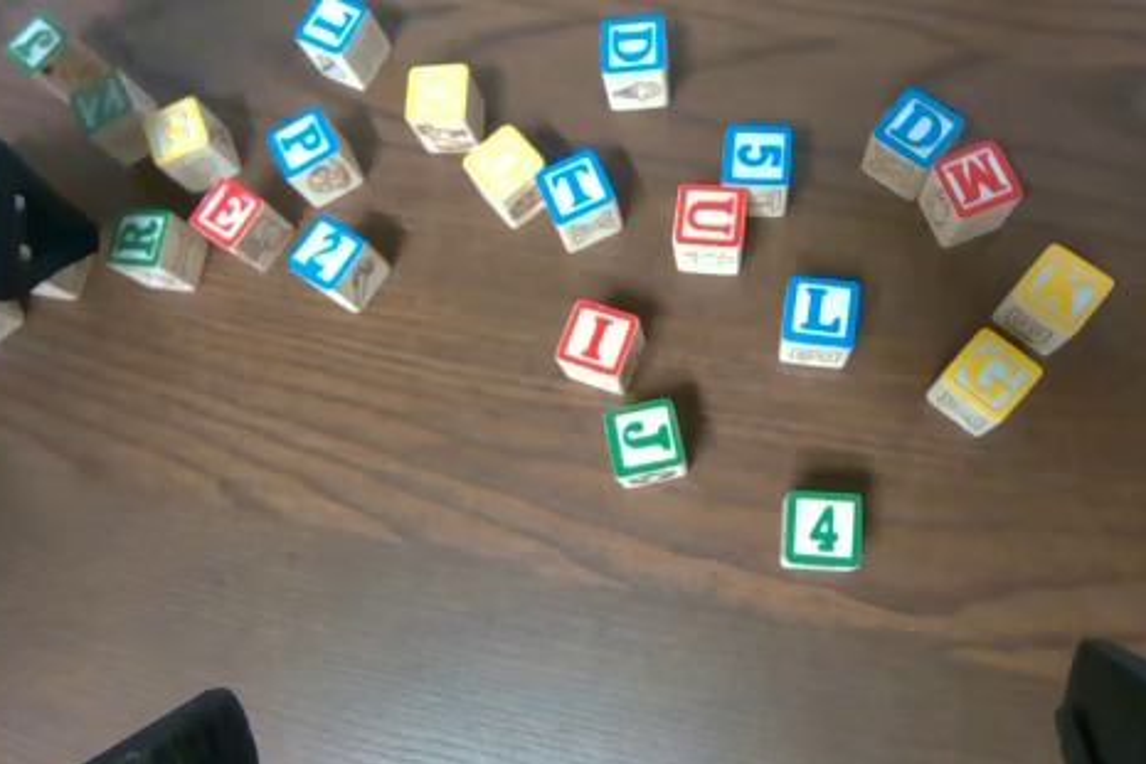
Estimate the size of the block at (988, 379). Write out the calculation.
True span ≈ 3.8 cm
Endpoints: (955, 419), (1015, 347)
Span in the image = √((1015 − 955)² + (419 − 347)²) = 94 px
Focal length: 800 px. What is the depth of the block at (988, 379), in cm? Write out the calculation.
Distance from the camera = focal length × true span / span in the image = 800 × 3.8 / 94 = 32.3 cm
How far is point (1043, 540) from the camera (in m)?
0.340
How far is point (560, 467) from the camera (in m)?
0.372
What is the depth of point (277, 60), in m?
0.436
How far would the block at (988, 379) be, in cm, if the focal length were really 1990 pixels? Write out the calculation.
Distance from the camera = focal length × true span / span in the image = 1990 × 3.8 / 94 = 80.4 cm
